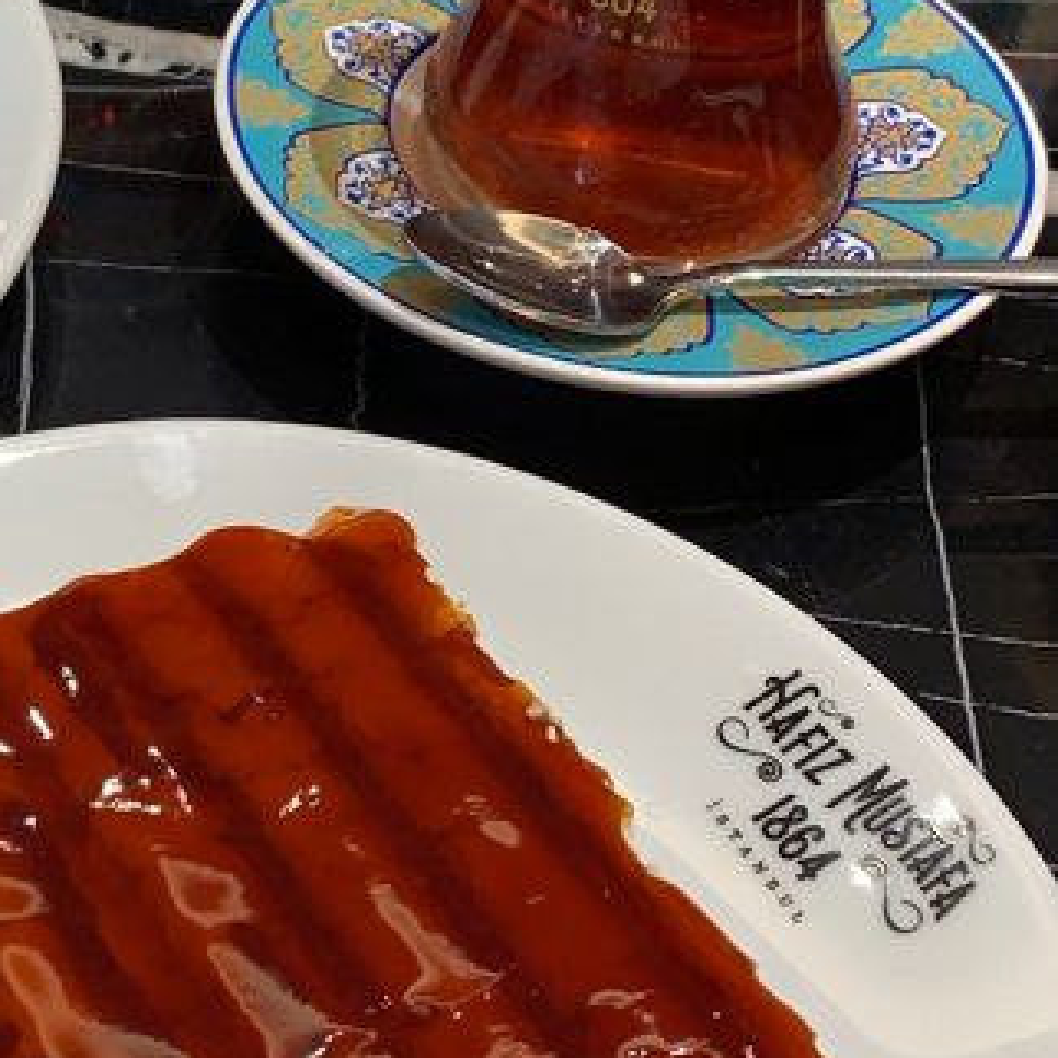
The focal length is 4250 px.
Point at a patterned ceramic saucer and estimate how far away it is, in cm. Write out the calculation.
Pixel: (708, 343)
Edges: (218, 96), (1039, 225)
Size in the image = √((1039 − 218)² + (225 − 96)²) = 831 px
True size ≈ 9.9 cm
Distance from the camera = focal length × true size ÷ size in the image = 4250 × 9.9 ÷ 831 = 50.6 cm
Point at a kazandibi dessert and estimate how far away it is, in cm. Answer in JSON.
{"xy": [234, 1056], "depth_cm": 37.9}
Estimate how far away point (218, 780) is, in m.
0.40
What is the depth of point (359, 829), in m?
0.40
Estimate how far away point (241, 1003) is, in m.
0.38
